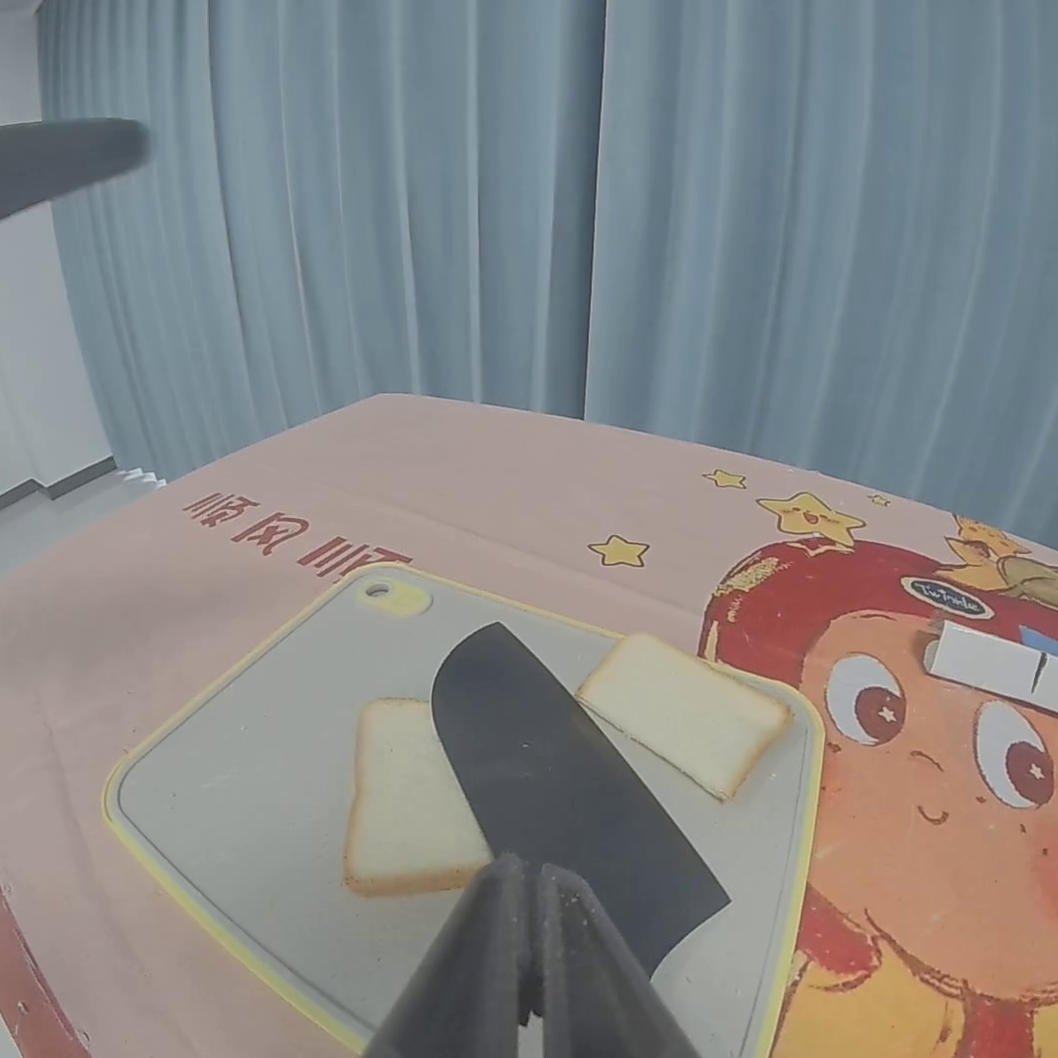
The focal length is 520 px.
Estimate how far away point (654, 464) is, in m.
0.435
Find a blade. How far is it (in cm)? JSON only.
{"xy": [558, 798], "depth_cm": 17.3}
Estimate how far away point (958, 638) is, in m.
0.220
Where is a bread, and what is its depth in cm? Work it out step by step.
Pixel: (684, 709)
Edges: (610, 652), (759, 756)
Size in the image = √((759 − 610)² + (756 − 652)²) = 182 px
True size ≈ 7.7 cm
Depth = focal length × true size ÷ size in the image = 520 × 7.7 ÷ 182 = 22.0 cm
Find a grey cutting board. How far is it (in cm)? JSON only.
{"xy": [233, 798], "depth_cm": 17.7}
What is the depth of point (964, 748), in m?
0.192
